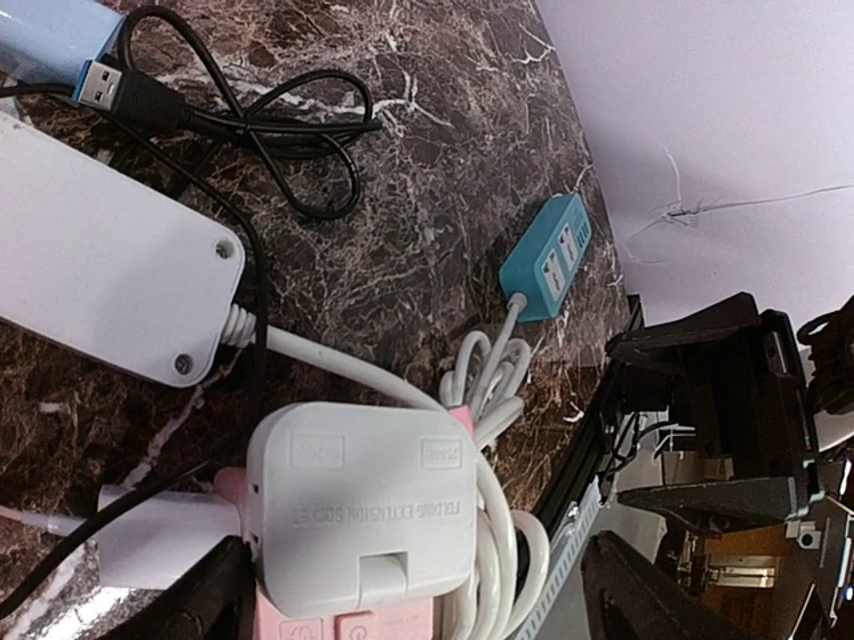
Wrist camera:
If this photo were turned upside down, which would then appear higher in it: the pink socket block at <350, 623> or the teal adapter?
The pink socket block.
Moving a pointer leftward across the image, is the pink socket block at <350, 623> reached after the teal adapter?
Yes.
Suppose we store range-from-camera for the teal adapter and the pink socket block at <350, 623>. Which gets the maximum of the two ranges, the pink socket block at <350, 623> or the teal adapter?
The teal adapter.
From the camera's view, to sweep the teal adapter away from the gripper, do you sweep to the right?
Yes.
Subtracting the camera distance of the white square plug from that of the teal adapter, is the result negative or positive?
Positive.
